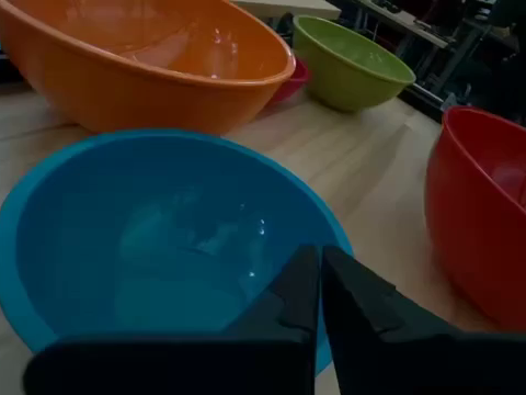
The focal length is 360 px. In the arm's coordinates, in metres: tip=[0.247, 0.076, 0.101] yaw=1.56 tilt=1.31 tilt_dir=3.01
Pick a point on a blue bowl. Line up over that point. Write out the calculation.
Blue bowl: at (157, 219)
Spot straight below the gripper: below the picture
Offset right in the picture ≈ -0.063 m
Offset up in the picture ≈ 0.086 m
Picture right, in the arm's axes = (cos(yaw), sin(yaw)) = (cos(1.56), sin(1.56)) = (0.011, 1.000)
Picture up, in the arm's axes = (-sin(yaw), cos(yaw)) = (-1.000, 0.011)
Move = offset right × picture right + offset up × picture up = -0.063 × (0.011, 1.000) + 0.086 × (-1.000, 0.011) = (-0.087, -0.062) m
Goal = tip + move = (0.247, 0.076) + (-0.087, -0.062) = (0.160, 0.014) m
Distance to move = √((-0.087)² + (-0.062)²) = 0.107 m
Lined up before moving (within 0.02 m)? 0.107 ≥ 0.02, so no
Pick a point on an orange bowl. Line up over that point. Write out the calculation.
Orange bowl: at (201, 53)
Spot straight below the gripper: below the picture
Offset right in the picture ≈ -0.090 m
Offset up in the picture ≈ 0.291 m
Picture right, in the arm's axes = (cos(yaw), sin(yaw)) = (cos(1.56), sin(1.56)) = (0.011, 1.000)
Picture up, in the arm's axes = (-sin(yaw), cos(yaw)) = (-1.000, 0.011)
Move = offset right × picture right + offset up × picture up = -0.090 × (0.011, 1.000) + 0.291 × (-1.000, 0.011) = (-0.292, -0.087) m
Goal = tip + move = (0.247, 0.076) + (-0.292, -0.087) = (-0.045, -0.011) m
Distance to move = √((-0.292)² + (-0.087)²) = 0.305 m
Lined up before moving (within 0.02 m)? 0.305 ≥ 0.02, so no
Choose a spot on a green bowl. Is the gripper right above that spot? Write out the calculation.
Green bowl: at (362, 76)
Spot straight below the gripper: below the picture
Offset right in the picture ≈ 0.090 m
Offset up in the picture ≈ 0.370 m
Picture right, in the arm's axes = (cos(yaw), sin(yaw)) = (cos(1.56), sin(1.56)) = (0.011, 1.000)
Picture up, in the arm's axes = (-sin(yaw), cos(yaw)) = (-1.000, 0.011)
Move = offset right × picture right + offset up × picture up = 0.090 × (0.011, 1.000) + 0.370 × (-1.000, 0.011) = (-0.369, 0.094) m
Goal = tip + move = (0.247, 0.076) + (-0.369, 0.094) = (-0.122, 0.170) m
Distance to move = √((-0.369)² + 0.094²) = 0.381 m
Lined up (within 0.02 m)? 0.381 ≥ 0.02, so no
